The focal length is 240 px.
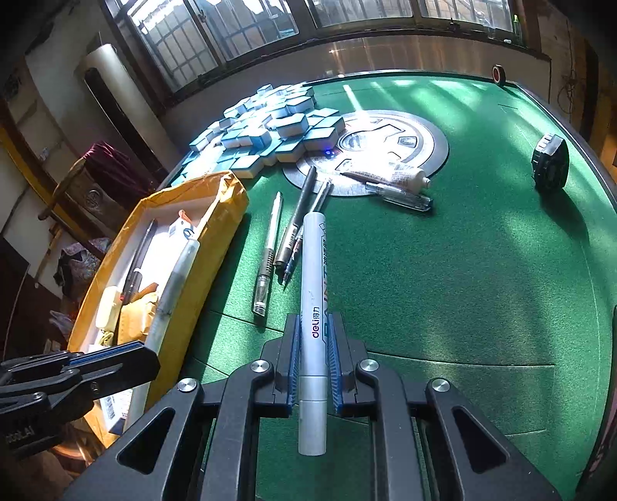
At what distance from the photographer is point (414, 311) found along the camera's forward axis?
6.00 inches

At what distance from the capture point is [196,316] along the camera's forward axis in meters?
0.193

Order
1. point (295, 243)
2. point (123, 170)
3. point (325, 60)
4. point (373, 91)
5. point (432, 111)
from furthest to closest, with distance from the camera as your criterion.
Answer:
1. point (325, 60)
2. point (123, 170)
3. point (373, 91)
4. point (432, 111)
5. point (295, 243)

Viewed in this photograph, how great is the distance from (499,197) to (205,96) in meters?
1.767

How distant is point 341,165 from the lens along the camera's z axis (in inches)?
10.55

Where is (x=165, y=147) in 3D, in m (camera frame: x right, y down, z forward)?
(-1.120, -0.883, 1.441)

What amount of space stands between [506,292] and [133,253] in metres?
0.473

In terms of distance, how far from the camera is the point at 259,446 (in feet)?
0.421

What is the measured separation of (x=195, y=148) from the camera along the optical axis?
43.9 centimetres

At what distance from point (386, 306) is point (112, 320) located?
12.59 inches

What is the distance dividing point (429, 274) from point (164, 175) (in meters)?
1.898

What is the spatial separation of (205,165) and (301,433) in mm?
420

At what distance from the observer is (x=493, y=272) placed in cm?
14.4

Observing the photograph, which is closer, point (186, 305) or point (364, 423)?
point (364, 423)

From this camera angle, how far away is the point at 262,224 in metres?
0.253

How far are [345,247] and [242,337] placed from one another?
0.379ft

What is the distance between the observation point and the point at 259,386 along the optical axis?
73mm

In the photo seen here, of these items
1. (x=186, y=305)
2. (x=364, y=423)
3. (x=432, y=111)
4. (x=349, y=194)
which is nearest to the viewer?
(x=364, y=423)

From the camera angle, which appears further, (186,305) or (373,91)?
(373,91)

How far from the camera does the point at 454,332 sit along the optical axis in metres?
0.134

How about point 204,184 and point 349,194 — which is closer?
point 349,194

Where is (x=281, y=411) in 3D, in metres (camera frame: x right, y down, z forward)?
(-0.009, 0.050, 0.067)

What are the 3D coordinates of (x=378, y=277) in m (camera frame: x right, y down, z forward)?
(0.052, 0.013, 0.176)
